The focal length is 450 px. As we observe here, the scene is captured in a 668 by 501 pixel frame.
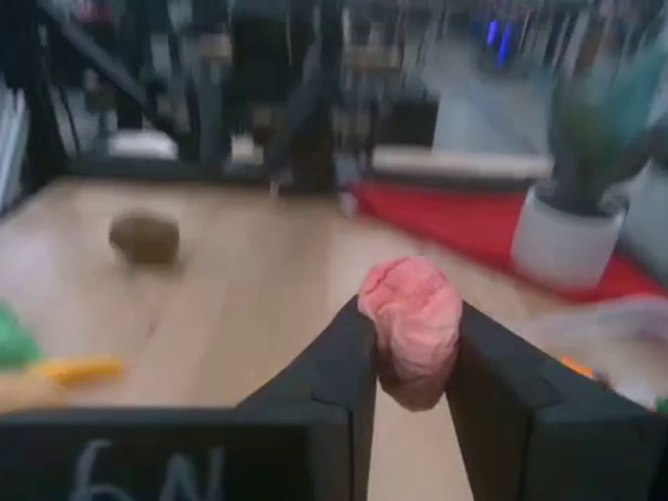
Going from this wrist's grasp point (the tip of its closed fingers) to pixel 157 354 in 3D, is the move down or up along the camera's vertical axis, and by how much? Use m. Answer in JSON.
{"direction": "down", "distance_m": 0.064}

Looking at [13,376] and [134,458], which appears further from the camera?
[13,376]

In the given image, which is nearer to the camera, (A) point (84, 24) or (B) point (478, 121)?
(A) point (84, 24)

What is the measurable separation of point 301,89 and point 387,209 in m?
0.25

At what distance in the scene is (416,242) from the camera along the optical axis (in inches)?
20.88

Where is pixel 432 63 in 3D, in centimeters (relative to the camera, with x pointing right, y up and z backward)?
(108.9, 207.2, -492.3)

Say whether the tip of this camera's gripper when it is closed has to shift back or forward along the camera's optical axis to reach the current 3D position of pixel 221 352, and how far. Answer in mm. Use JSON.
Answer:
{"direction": "forward", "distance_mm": 259}

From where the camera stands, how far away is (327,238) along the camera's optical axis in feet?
1.74

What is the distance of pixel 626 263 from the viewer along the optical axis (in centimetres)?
48.6

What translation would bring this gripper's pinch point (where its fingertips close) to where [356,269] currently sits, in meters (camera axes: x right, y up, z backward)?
(0.009, -0.002, -0.370)

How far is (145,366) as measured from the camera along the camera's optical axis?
0.35 m

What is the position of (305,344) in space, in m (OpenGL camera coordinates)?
(-0.023, -0.078, -0.379)

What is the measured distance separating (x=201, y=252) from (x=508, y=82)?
5.13 meters

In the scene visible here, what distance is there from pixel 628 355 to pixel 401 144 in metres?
2.17

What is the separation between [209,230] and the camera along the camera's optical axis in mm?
534

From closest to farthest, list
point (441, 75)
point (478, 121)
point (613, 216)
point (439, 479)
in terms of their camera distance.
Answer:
point (439, 479) → point (613, 216) → point (478, 121) → point (441, 75)

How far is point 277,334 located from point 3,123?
1.516ft

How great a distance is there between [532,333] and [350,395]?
0.942 ft

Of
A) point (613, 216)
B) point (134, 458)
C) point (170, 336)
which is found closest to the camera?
point (134, 458)

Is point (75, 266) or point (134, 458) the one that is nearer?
point (134, 458)

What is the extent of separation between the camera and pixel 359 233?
544 mm

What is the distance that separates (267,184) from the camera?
636 millimetres

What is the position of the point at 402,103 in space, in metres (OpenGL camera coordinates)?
(0.361, 0.765, -2.331)

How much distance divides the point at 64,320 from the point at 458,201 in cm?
46.9

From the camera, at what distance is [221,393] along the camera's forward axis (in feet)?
1.09

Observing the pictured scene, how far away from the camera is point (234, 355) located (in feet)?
1.20

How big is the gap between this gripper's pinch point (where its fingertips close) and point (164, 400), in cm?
27.1
